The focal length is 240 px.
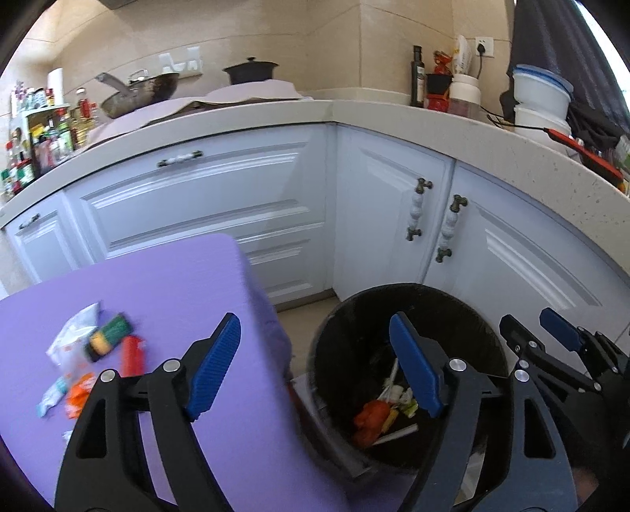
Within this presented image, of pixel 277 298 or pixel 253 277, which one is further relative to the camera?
pixel 277 298

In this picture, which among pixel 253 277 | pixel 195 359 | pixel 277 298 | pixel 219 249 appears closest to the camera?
pixel 195 359

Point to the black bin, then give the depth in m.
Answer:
[414,289], 0.344 m

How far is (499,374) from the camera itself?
0.743ft

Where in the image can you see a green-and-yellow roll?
[108,335]

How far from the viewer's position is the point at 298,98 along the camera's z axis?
0.54m

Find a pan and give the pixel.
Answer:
(138, 89)

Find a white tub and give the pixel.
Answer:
[540, 91]

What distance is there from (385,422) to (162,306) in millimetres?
376

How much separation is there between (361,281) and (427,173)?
1.337ft

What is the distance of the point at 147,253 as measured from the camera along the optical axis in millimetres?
299

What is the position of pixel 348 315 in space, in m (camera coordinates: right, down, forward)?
(0.044, 0.082, 0.321)

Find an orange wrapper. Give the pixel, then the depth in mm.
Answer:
[370,417], 309 mm

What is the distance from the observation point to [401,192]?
438 mm

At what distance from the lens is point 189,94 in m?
0.78

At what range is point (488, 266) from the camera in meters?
0.29

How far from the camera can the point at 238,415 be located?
13.9 centimetres

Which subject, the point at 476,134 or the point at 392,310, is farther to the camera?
the point at 392,310

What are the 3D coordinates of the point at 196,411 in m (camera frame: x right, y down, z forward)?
(-0.039, 0.050, 0.059)

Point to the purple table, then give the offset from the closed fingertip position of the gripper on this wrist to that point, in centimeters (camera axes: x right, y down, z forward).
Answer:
(177, 284), offset (-16.2, -0.1, 11.9)

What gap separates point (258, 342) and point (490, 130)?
333 millimetres

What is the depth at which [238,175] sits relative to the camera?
1.908 ft

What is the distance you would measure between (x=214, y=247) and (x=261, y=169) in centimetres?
35.7
